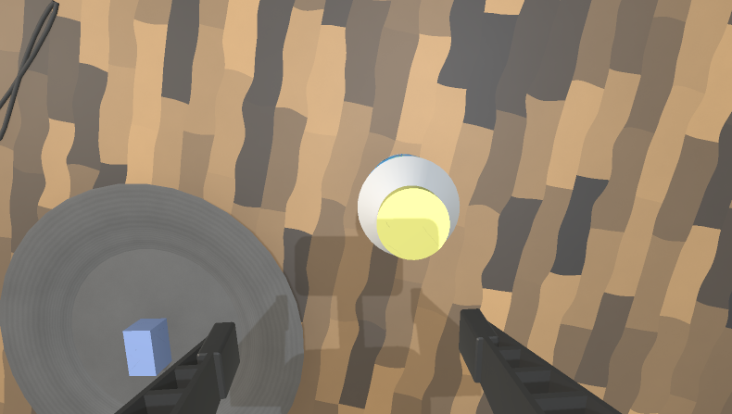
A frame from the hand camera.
The z-distance from the camera to the spot at pixel x=384, y=404 is thirty-five centimetres.
From the lens, the plate @ x=132, y=278 is about thirty-four centimetres away.
Weighing the block @ x=147, y=346 against the bottle @ x=409, y=209 for camera distance, the nearer is the bottle.
For the spot at pixel x=314, y=15 versus the spot at pixel x=3, y=268, the deeper object is the spot at pixel x=3, y=268.
The distance from the camera to the spot at pixel x=7, y=217 is thirty-four centimetres.
The estimated distance from the plate @ x=132, y=278 to the block @ x=147, y=346 is six centimetres.
Seen from the camera, the spot at pixel x=250, y=43 lies at a depth of thirty-one centimetres.
